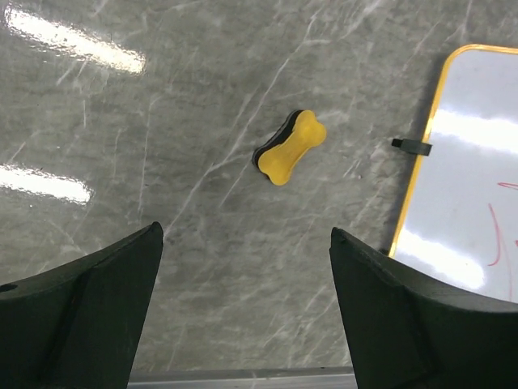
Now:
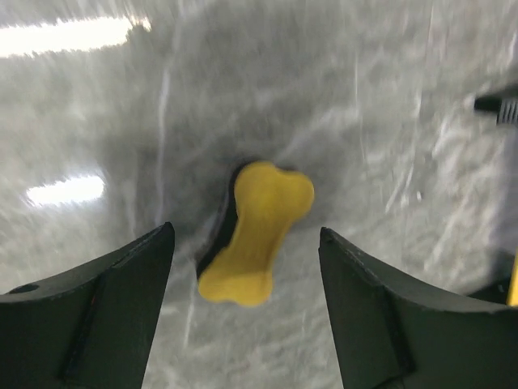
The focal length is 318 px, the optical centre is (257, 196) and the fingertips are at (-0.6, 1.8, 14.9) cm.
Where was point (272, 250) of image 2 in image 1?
[298, 156]
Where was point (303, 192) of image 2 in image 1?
[321, 133]
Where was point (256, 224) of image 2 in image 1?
[298, 139]
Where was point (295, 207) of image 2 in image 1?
[316, 139]
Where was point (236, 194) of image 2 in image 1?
[297, 119]
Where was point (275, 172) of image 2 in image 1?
[314, 119]
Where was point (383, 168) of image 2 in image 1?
[349, 151]
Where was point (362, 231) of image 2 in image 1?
[330, 182]
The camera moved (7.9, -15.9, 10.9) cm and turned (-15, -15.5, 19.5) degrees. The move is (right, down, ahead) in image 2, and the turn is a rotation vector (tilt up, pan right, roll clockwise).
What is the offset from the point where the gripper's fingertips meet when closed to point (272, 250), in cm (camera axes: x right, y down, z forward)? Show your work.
In image 1: (298, 156)
Lens distortion: small
Corrected for the turn = (298, 156) rotated by (15, 15.5, -19.5) degrees = (362, 32)
Shift in y = 32 - 250 = -218 px
Pixels from centre = 32 - 196 = -164 px
Depth = (focal length · move down - pixels from centre · move ahead) / shift = (318 · (-15.9) - (-164) · 10.9) / (-218) = (-5056.2 - (-1787.6)) / (-218) = -3268.6 / (-218) = 15.0 cm
Right of the camera = (x - centre x) · depth / focal length = (272 - 257) · 15.0 / 318 = 0.7 cm
Down from the camera = (y - centre y) · depth / focal length = (250 - 196) · 15.0 / 318 = 2.5 cm
Offset = (right, down, depth) - fingertips = (0.7, 2.5, 15.0) - (-0.6, 1.8, 14.9) = (1.3, 0.7, 0.1) cm
Between the fingers? yes
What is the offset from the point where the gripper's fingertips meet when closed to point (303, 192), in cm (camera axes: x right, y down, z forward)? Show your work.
In image 1: (321, 133)
Lens distortion: small
Corrected for the turn = (321, 133) rotated by (15, 15.5, -19.5) degrees = (382, -9)
Shift in y = -9 - 192 = -201 px
Pixels from centre = -9 - 196 = -205 px
Depth = (focal length · move down - pixels from centre · move ahead) / shift = (318 · (-15.9) - (-205) · 10.9) / (-201) = (-5056.2 - (-2234.5)) / (-201) = -2821.7 / (-201) = 14.0 cm
Right of the camera = (x - centre x) · depth / focal length = (303 - 257) · 14.0 / 318 = 2.0 cm
Down from the camera = (y - centre y) · depth / focal length = (192 - 196) · 14.0 / 318 = -0.2 cm
Offset = (right, down, depth) - fingertips = (2.0, -0.2, 14.0) - (-0.6, 1.8, 14.9) = (2.6, -2.0, -0.9) cm
Between the fingers? no
